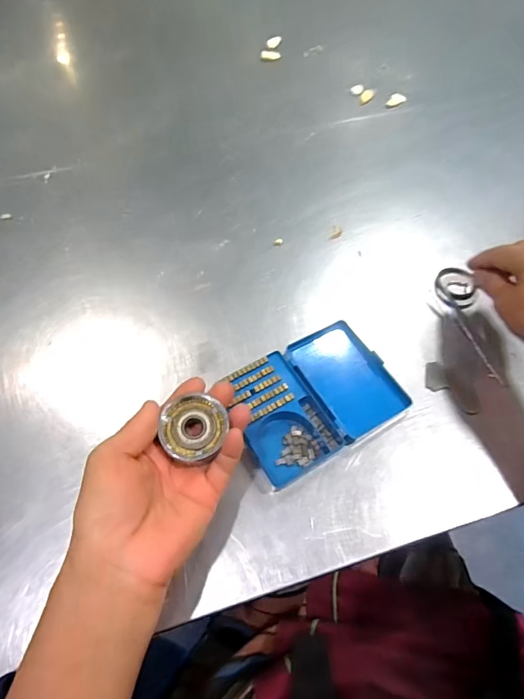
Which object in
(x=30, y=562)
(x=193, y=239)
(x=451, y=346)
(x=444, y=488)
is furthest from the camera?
(x=193, y=239)

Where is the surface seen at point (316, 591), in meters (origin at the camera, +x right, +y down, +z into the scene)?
(0.055, 0.245, 0.429)

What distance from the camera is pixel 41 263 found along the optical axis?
0.461m

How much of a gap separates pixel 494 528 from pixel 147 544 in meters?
0.424

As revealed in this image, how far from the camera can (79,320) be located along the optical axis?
1.391 ft

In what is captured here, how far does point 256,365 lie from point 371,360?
108mm

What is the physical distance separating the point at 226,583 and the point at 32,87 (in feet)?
2.159

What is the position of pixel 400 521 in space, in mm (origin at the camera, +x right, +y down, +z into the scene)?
(111, 138, 343)

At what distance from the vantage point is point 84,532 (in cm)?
23.3

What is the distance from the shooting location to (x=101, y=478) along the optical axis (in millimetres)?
247

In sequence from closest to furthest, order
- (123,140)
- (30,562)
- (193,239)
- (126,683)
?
(126,683) → (30,562) → (193,239) → (123,140)

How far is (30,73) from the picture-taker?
1.988ft

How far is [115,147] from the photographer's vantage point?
0.552 m

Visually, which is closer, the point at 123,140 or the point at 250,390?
the point at 250,390

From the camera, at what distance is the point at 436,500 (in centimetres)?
35.1

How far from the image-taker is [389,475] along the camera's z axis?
1.174ft

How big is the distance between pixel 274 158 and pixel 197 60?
0.231m

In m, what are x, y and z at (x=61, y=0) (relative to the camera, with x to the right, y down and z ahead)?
(-0.332, -0.576, 0.734)

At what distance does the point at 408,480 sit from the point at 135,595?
23.0 centimetres

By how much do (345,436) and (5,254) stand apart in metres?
0.400

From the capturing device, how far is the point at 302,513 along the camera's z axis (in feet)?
1.112

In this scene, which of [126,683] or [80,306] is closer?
[126,683]

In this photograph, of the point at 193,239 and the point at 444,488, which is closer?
the point at 444,488
